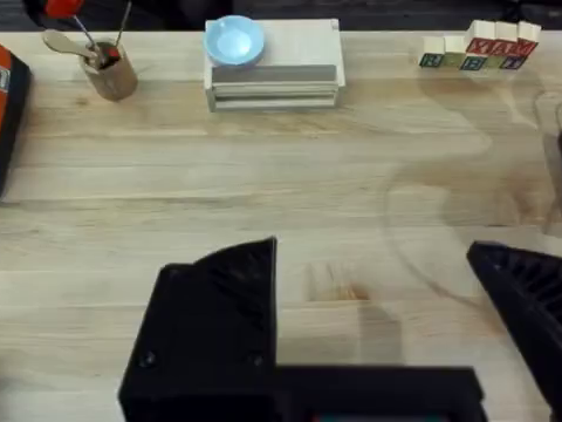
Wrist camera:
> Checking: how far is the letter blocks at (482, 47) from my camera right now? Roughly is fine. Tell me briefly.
Looks like 60 centimeters.
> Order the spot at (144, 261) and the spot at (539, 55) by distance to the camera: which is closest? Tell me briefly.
It's the spot at (144, 261).
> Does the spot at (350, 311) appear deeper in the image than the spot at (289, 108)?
No
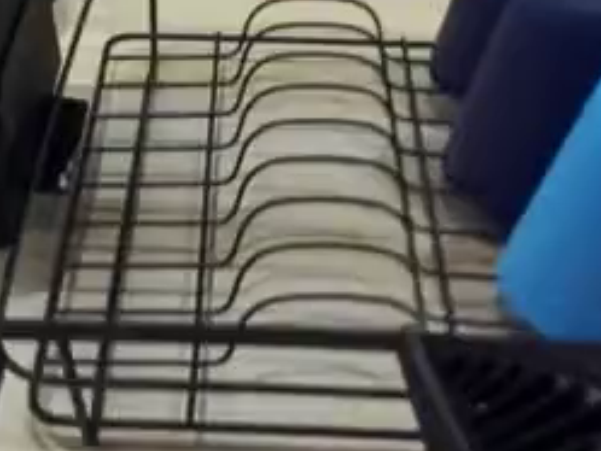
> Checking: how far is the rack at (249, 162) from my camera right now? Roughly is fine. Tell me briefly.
Looks like 48 centimeters.
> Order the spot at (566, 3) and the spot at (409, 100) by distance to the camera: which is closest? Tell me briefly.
It's the spot at (566, 3).
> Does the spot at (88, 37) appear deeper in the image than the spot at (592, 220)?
Yes
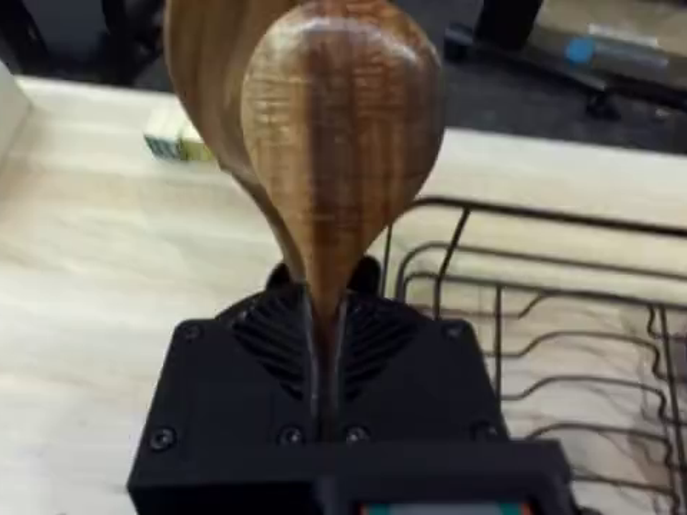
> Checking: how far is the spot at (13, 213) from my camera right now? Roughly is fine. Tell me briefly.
Looks like 40 centimeters.
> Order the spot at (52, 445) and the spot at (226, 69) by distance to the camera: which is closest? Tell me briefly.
It's the spot at (226, 69).
